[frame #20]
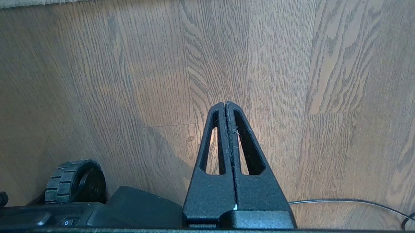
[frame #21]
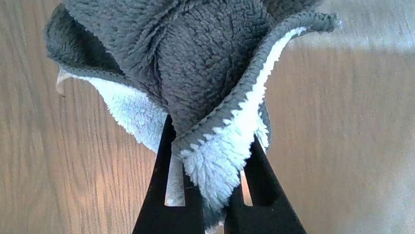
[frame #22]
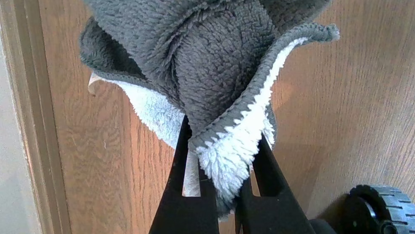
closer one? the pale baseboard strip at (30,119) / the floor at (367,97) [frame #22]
the pale baseboard strip
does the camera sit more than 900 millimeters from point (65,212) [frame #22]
no
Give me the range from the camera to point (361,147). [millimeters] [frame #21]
445 millimeters
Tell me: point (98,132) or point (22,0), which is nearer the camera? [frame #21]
point (22,0)
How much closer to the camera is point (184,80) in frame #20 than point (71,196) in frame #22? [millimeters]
97 millimeters
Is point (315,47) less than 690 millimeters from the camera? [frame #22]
yes
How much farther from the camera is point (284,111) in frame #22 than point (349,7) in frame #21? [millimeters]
140 millimeters
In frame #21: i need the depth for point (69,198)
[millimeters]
408 millimeters
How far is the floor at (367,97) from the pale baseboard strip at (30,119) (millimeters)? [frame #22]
556 millimeters
